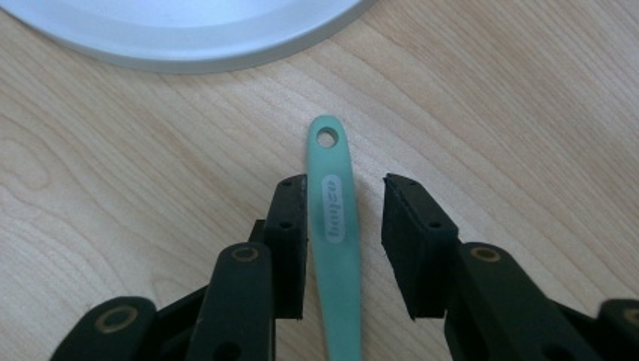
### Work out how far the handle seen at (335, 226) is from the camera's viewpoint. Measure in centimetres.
11.9 centimetres

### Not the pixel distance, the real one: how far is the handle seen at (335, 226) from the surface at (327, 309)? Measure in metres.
0.030 metres

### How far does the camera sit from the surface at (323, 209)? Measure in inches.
4.7 inches

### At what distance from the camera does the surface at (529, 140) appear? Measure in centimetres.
13.0 centimetres

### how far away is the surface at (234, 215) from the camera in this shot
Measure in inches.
4.9 inches

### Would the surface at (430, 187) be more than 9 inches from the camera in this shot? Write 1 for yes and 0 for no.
0

